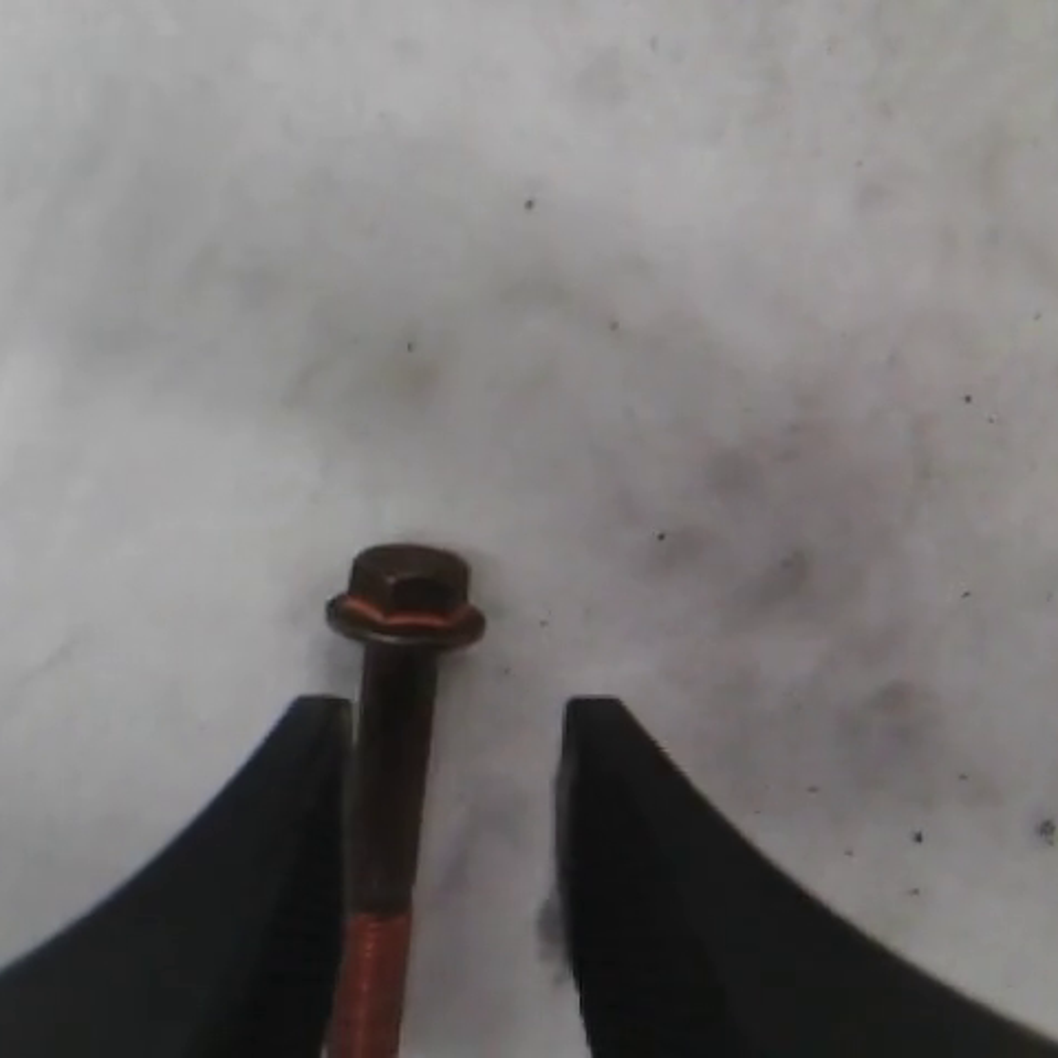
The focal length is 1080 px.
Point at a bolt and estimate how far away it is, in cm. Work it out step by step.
Pixel: (402, 730)
Endpoints: (403, 1002), (405, 545)
Size in pixels = sqrt((405 - 403)**2 + (1002 - 545)**2) = 457 px
Physical size ~ 6.0 cm
Distance = focal length * physical size / size in pixels = 1080 * 6.0 / 457 = 14.2 cm
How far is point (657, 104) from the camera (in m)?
0.139
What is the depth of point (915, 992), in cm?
6.6
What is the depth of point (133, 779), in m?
0.139
